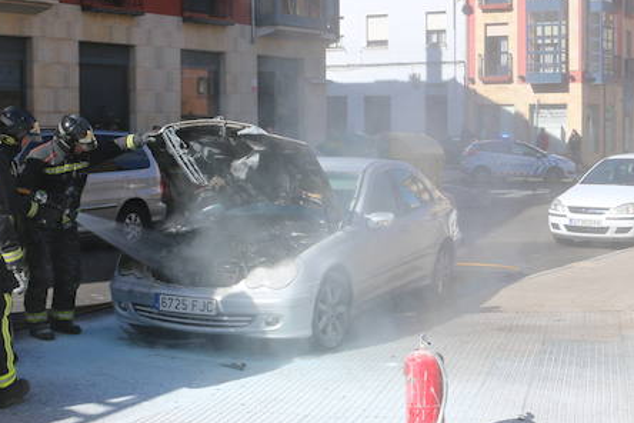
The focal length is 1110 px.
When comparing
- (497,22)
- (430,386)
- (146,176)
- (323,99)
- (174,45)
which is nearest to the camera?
(430,386)

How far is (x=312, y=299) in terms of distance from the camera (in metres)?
8.28

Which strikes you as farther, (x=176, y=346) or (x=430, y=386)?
(x=176, y=346)

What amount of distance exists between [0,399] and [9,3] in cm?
1657

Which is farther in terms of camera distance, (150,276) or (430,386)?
(150,276)

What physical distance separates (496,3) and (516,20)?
3.80 feet

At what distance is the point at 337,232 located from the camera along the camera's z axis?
893cm

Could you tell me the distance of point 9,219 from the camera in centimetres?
657

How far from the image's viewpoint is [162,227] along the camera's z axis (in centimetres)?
899

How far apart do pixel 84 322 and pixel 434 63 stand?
40566 millimetres

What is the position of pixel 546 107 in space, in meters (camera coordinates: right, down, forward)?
(9.94, -4.50, 48.34)

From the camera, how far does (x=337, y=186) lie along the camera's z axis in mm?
9798

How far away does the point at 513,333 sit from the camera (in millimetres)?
9241

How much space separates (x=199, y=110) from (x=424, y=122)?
77.9 feet

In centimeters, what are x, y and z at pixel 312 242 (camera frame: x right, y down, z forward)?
(-4, 24, 869)

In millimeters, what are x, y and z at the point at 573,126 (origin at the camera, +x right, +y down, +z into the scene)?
(10939, -3633, 47617)

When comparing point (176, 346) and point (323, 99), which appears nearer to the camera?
point (176, 346)

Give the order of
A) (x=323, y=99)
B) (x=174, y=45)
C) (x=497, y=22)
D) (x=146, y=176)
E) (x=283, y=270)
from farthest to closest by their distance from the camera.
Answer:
(x=497, y=22) → (x=323, y=99) → (x=174, y=45) → (x=146, y=176) → (x=283, y=270)

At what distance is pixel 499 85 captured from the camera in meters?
48.4

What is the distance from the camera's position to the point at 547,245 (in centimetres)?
1718

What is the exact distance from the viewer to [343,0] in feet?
166

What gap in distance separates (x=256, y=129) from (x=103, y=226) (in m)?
1.52

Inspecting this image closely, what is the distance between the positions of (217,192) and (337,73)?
4229cm
